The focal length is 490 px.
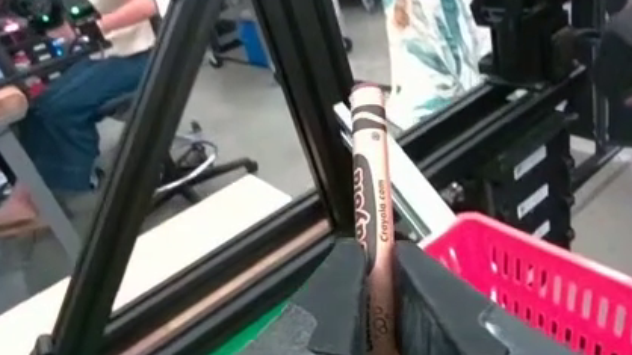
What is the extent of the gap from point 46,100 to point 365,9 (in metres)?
2.35

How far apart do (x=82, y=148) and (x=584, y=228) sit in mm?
1608

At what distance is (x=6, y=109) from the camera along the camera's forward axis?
123.7cm

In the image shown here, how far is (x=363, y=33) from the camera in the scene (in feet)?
9.89

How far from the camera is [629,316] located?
0.19m

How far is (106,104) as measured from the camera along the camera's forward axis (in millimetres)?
1723

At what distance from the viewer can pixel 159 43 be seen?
243 mm

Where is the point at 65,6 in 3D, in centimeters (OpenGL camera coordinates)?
(-67.7, 46.2, -134.3)

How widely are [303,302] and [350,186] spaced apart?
24.8 cm

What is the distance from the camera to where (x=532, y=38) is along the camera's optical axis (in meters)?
0.41

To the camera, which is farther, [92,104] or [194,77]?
[92,104]

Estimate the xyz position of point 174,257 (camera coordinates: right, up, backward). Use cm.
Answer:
(-11.4, -6.5, -39.9)

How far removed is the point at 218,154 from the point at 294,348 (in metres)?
2.35

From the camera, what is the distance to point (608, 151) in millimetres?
1486

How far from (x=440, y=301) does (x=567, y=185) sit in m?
0.43

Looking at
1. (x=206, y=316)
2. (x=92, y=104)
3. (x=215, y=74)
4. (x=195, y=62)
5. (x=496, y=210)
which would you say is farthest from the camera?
(x=215, y=74)

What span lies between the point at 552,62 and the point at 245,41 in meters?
3.04

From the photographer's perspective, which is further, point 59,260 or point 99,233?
point 59,260

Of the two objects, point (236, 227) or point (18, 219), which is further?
point (18, 219)

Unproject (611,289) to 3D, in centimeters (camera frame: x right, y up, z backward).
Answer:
(11.9, -4.5, -19.2)

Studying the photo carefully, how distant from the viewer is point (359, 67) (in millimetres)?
2553

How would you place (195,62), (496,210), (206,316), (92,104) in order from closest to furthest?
(195,62)
(206,316)
(496,210)
(92,104)

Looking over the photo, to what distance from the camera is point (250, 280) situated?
0.32 meters
